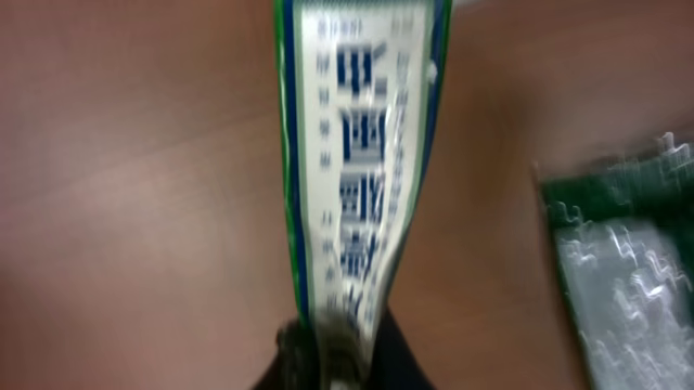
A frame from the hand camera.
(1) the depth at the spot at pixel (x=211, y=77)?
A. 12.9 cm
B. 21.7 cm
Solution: B. 21.7 cm
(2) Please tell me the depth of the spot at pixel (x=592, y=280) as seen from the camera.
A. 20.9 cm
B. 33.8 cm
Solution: A. 20.9 cm
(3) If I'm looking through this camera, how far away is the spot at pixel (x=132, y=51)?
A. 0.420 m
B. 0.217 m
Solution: B. 0.217 m
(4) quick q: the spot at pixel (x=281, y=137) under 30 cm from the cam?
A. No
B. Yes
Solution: B. Yes
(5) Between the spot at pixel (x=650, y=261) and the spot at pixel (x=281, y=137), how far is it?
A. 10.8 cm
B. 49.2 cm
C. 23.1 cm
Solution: C. 23.1 cm
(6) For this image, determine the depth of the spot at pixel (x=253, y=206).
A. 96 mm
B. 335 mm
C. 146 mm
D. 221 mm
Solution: D. 221 mm
